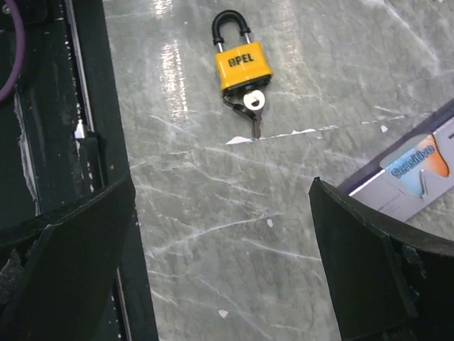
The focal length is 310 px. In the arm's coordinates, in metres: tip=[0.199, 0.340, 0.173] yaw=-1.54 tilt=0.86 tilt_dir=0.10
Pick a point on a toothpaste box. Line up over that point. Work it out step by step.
Toothpaste box: at (437, 154)
Spot straight below the gripper: (241, 164)
Error right in the picture ≈ 0.166 m
Error up in the picture ≈ 0.012 m
Picture right, in the arm's axes = (cos(yaw), sin(yaw)) = (cos(-1.54), sin(-1.54)) = (0.031, -1.000)
Picture up, in the arm's axes = (-sin(yaw), cos(yaw)) = (1.000, 0.031)
Move = error right × picture right + error up × picture up = 0.166 × (0.031, -1.000) + 0.012 × (1.000, 0.031) = (0.017, -0.166) m
Target = tip + move = (0.199, 0.340) + (0.017, -0.166) = (0.216, 0.174) m
Length of the move = √(0.017² + (-0.166)²) = 0.167 m
Lined up before moving (within 0.02 m)? 0.167 ≥ 0.02, so no
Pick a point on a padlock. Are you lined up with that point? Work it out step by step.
Padlock: at (244, 69)
Spot straight below the gripper: (241, 164)
Error right in the picture ≈ 0.005 m
Error up in the picture ≈ 0.086 m
Picture right, in the arm's axes = (cos(yaw), sin(yaw)) = (cos(-1.54), sin(-1.54)) = (0.031, -1.000)
Picture up, in the arm's axes = (-sin(yaw), cos(yaw)) = (1.000, 0.031)
Move = error right × picture right + error up × picture up = 0.005 × (0.031, -1.000) + 0.086 × (1.000, 0.031) = (0.086, -0.002) m
Target = tip + move = (0.199, 0.340) + (0.086, -0.002) = (0.285, 0.338) m
Length of the move = √(0.086² + (-0.002)²) = 0.086 m
Lined up (within 0.02 m)? 0.086 ≥ 0.02, so no
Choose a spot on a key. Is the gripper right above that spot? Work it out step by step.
Key: at (253, 99)
Spot straight below the gripper: (241, 164)
Error right in the picture ≈ 0.012 m
Error up in the picture ≈ 0.062 m
Picture right, in the arm's axes = (cos(yaw), sin(yaw)) = (cos(-1.54), sin(-1.54)) = (0.031, -1.000)
Picture up, in the arm's axes = (-sin(yaw), cos(yaw)) = (1.000, 0.031)
Move = error right × picture right + error up × picture up = 0.012 × (0.031, -1.000) + 0.062 × (1.000, 0.031) = (0.062, -0.010) m
Target = tip + move = (0.199, 0.340) + (0.062, -0.010) = (0.261, 0.330) m
Length of the move = √(0.062² + (-0.010)²) = 0.063 m
Lined up (within 0.02 m)? 0.063 ≥ 0.02, so no
